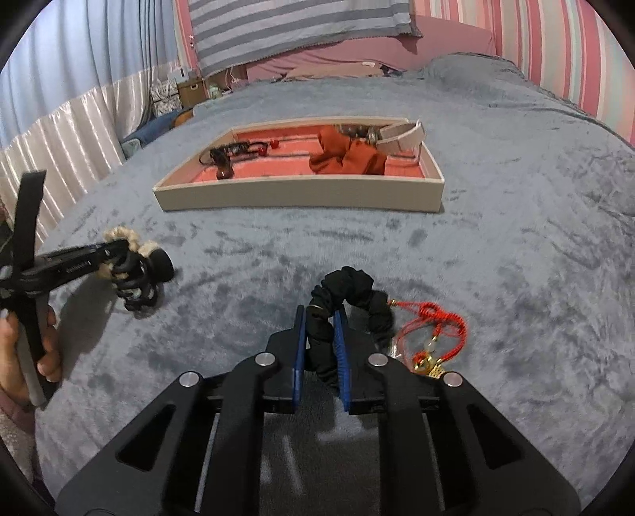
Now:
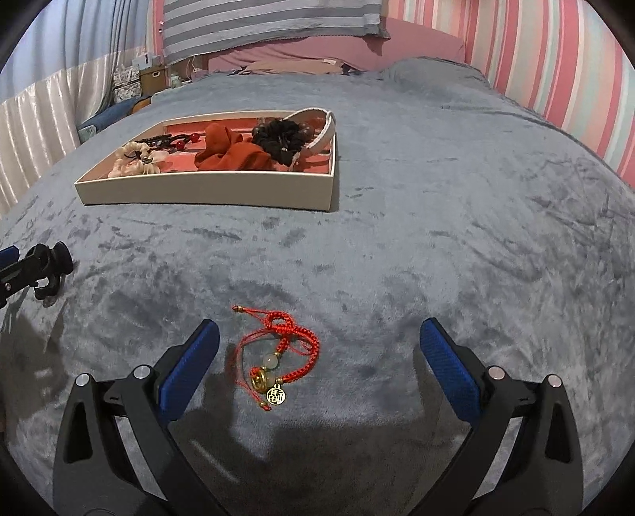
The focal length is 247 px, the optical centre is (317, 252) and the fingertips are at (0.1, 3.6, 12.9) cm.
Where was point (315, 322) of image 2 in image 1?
[458, 308]
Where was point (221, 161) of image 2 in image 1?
[344, 165]
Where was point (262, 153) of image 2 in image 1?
[379, 156]
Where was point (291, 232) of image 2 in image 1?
[415, 232]
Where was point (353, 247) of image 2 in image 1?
[468, 244]
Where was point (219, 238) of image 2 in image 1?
[351, 240]
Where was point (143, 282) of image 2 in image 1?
[280, 286]
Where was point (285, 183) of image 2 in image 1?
[405, 187]
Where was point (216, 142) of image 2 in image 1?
[333, 146]
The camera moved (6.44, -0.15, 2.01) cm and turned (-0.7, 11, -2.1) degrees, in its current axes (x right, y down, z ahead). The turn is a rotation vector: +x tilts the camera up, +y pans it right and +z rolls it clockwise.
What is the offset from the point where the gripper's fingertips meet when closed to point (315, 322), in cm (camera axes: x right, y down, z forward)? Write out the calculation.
Match in image 1: (458, 308)
Lens distortion: too large to triangulate
Depth by eye ≈ 13.8 cm
Right of the camera = (x - centre x) × depth / focal length = (315 - 317) × 13.8 / 247 = -0.1 cm
Down from the camera = (y - centre y) × depth / focal length = (322 - 252) × 13.8 / 247 = 3.9 cm
Offset = (right, down, depth) - fingertips = (-0.1, 3.9, 13.8) - (0.1, 3.6, 12.9) = (-0.2, 0.3, 0.9) cm
Would closing now pinch that exact spot? maybe
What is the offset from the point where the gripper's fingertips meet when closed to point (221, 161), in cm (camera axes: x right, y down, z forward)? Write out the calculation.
Match in image 1: (344, 165)
Lens distortion: too large to triangulate
Depth by eye ≈ 20.2 cm
Right of the camera ≈ -8.8 cm
Down from the camera ≈ -8.3 cm
Offset = (right, down, depth) - fingertips = (-8.8, -8.3, 20.2) - (0.1, 3.6, 12.9) = (-8.9, -11.9, 7.3) cm
Would closing now pinch that exact spot? no
